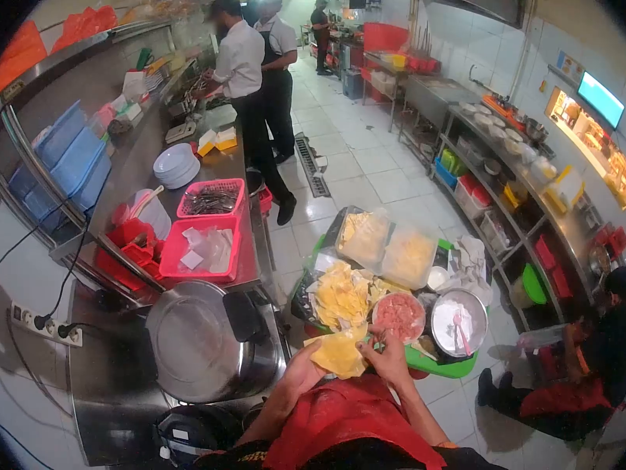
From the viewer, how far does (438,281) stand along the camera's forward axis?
0.759m

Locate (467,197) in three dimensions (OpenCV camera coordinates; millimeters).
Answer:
(1274, -325, 1683)

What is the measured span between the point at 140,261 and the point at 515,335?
245.9 centimetres

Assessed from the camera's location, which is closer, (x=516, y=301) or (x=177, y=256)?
(x=177, y=256)

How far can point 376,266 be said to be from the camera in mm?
773

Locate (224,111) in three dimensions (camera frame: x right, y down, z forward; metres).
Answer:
(-0.719, -1.002, 1.668)

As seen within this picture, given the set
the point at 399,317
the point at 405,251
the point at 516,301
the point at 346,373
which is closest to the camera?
the point at 346,373

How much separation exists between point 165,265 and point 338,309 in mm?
618

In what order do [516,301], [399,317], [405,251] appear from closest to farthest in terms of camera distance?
[399,317], [405,251], [516,301]

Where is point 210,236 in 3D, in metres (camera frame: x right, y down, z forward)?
(-0.398, 0.002, 0.879)

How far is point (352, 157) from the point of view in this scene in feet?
8.361

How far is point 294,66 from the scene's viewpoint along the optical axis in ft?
16.655

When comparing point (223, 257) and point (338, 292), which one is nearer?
point (338, 292)

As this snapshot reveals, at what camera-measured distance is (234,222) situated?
0.817m

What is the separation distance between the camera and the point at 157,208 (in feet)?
2.788

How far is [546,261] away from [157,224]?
2.152 m

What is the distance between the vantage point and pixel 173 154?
42.55 inches

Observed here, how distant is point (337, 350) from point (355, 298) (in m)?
0.297

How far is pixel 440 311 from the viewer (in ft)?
2.344

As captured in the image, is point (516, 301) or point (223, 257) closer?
point (223, 257)

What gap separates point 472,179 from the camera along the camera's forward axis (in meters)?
1.657

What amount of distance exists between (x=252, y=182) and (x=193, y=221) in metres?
0.838

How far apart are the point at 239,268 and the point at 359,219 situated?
0.469m
